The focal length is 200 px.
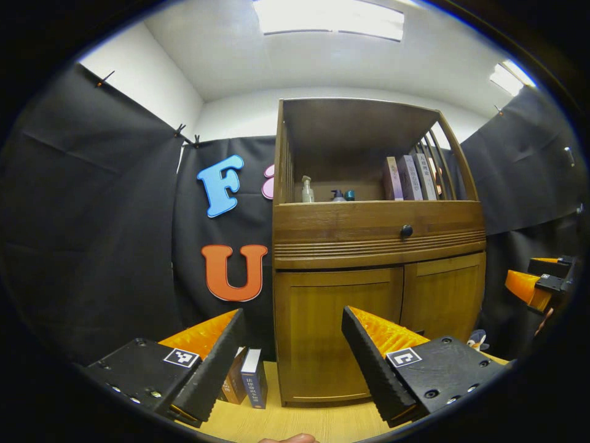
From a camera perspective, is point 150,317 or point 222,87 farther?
point 222,87

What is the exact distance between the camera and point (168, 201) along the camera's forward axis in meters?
0.752

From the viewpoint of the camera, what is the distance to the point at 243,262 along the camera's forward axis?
30.66 inches

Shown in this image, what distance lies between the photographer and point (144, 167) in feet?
2.075

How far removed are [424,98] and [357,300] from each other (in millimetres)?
2751

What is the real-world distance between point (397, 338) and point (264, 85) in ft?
7.629

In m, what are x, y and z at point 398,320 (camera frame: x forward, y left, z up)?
(0.339, -0.228, -0.247)

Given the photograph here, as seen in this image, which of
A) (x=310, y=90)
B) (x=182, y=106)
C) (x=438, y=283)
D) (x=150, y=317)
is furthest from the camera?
(x=310, y=90)

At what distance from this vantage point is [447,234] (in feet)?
1.147

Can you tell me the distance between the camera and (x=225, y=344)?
0.092m

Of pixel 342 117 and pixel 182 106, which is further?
pixel 182 106

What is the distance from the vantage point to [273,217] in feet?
1.282

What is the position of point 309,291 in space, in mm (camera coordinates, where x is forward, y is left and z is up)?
(357, -27, -153)

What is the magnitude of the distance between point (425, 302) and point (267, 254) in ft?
1.957

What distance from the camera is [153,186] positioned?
2.243ft

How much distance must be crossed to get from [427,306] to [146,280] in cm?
93.1

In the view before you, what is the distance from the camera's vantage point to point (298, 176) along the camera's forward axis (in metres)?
0.783

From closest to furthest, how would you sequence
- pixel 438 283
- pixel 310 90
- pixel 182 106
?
pixel 438 283 < pixel 182 106 < pixel 310 90

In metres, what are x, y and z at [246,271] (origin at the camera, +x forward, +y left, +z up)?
(0.771, 0.200, -0.231)

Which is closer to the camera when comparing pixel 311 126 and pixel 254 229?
pixel 311 126

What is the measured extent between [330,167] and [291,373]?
0.825 meters

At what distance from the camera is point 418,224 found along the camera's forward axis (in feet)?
1.177

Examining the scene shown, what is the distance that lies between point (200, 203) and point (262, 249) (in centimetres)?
38.8
